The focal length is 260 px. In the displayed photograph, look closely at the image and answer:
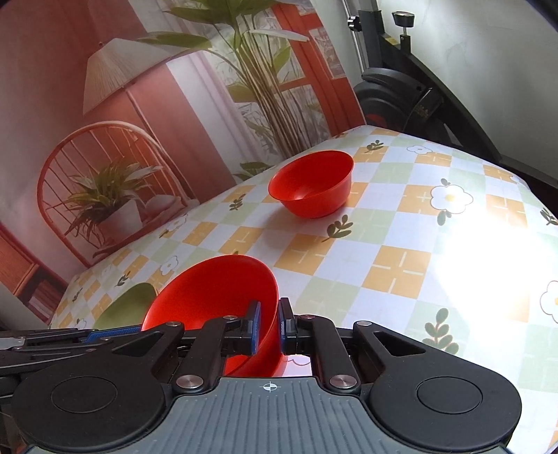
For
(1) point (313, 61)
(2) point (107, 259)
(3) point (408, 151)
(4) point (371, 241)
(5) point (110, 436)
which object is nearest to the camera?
(5) point (110, 436)

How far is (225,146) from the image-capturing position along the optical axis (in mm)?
613

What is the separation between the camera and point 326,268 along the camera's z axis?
26.8 centimetres

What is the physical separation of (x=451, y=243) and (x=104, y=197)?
0.732m

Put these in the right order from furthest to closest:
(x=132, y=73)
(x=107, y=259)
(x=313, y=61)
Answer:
(x=107, y=259)
(x=313, y=61)
(x=132, y=73)

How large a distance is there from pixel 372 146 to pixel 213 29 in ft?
1.458

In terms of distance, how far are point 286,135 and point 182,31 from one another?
37.5 cm

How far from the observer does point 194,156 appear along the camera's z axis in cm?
60.9

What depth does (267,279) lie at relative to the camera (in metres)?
0.177

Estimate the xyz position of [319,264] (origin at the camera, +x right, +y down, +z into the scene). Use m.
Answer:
(0.057, 0.022, 0.277)

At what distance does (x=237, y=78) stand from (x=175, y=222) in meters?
0.369

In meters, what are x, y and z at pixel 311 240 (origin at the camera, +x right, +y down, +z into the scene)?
(0.053, -0.005, 0.309)

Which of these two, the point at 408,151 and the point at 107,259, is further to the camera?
the point at 107,259

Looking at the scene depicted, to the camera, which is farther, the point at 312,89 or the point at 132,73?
the point at 312,89

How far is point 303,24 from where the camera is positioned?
0.462 meters

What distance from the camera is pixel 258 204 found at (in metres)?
0.427

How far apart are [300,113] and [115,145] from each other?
465 mm

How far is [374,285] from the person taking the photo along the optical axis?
226mm

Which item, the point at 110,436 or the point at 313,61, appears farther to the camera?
the point at 313,61

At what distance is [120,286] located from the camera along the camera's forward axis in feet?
1.474

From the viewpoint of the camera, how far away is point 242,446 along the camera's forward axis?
0.120 ft

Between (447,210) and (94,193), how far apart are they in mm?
742

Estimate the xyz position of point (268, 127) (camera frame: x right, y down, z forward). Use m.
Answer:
(0.005, -0.288, 0.605)
